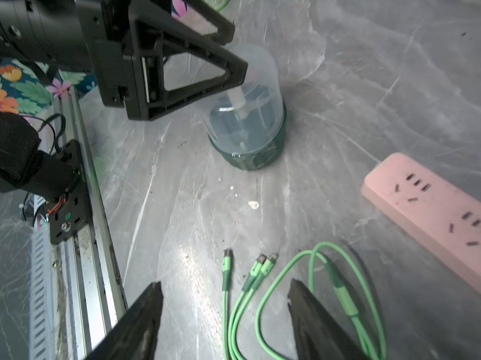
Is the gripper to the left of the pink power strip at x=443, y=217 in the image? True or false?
true
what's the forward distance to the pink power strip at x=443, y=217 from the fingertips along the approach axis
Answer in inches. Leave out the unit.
2.7
